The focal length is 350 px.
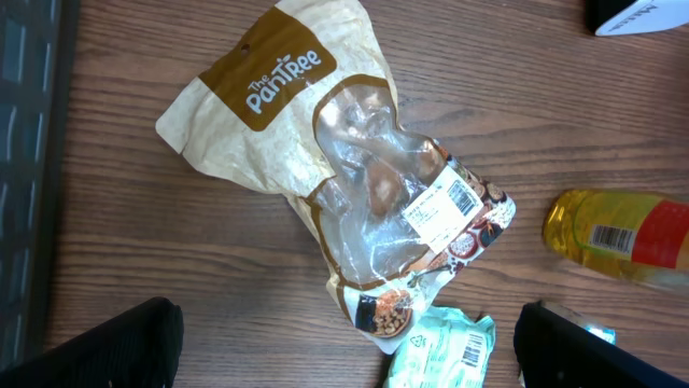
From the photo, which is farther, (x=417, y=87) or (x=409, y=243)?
(x=417, y=87)

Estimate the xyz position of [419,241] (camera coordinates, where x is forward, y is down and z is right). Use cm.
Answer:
(23.5, 3.2, 4.9)

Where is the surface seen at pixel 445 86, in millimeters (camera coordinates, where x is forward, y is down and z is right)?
(267, -82, 76)

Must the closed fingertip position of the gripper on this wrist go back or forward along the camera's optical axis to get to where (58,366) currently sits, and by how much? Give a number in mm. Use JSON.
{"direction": "back", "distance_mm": 36}

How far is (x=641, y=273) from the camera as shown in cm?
21.5

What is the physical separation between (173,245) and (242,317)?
71 mm

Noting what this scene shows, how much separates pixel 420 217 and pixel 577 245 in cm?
12.6

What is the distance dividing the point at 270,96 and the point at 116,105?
4.40 inches

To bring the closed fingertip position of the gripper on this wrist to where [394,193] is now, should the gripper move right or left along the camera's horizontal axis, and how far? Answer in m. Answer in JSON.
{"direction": "right", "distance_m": 0.033}

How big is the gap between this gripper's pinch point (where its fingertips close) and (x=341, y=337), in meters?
0.19

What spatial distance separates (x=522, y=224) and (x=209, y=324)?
0.26 meters

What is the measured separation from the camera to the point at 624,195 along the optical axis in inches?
9.66

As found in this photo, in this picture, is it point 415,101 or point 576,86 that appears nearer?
point 415,101

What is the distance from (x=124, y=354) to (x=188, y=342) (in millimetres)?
198

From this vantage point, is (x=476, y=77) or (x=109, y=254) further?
(x=476, y=77)

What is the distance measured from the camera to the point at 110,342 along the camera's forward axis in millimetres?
71

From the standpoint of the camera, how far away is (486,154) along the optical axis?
0.910 ft

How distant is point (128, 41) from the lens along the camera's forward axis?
0.747 feet

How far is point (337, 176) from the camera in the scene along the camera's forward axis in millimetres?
217

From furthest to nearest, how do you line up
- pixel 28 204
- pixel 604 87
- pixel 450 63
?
pixel 604 87 → pixel 450 63 → pixel 28 204

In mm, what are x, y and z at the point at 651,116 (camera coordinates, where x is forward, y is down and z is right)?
(301, -67, 266)

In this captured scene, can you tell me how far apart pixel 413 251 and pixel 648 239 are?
14.0 centimetres

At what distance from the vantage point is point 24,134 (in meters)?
0.17

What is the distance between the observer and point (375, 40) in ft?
0.78

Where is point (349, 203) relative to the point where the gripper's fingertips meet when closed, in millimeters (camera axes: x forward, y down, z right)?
(125, -28, 3)

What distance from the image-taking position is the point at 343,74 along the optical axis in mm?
216

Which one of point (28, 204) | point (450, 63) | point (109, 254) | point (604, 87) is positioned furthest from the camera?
point (604, 87)
